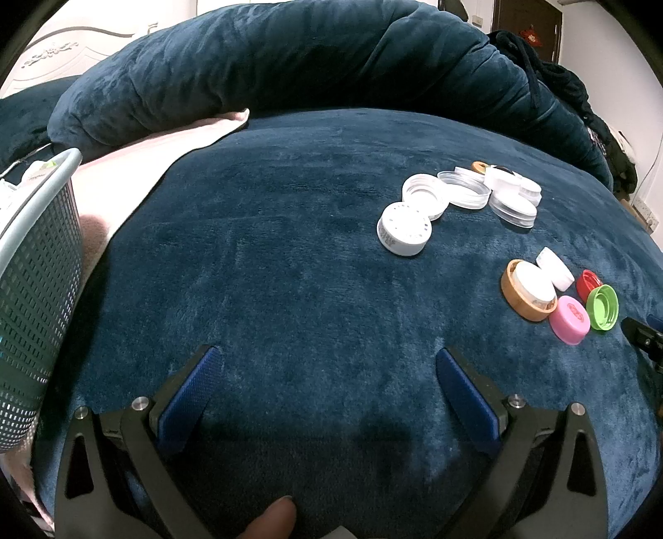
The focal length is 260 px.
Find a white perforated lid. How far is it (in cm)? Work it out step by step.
Location: (403, 228)
Edge pixels: (381, 216), (425, 244)
Span in the image = sqrt((425 - 381)^2 + (244 - 216)^2) = 52 px
True span: about 2.4 cm
Depth = focal length * true span / span in the image = 260 * 2.4 / 52 = 12.0 cm
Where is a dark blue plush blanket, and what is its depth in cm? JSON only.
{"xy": [290, 257], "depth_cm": 11.6}
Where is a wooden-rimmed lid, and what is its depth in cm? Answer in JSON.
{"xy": [527, 294], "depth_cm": 9.3}
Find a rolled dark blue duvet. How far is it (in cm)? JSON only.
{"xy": [290, 62], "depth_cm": 31.3}
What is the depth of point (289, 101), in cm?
38.9
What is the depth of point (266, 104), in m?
0.384
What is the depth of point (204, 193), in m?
0.161
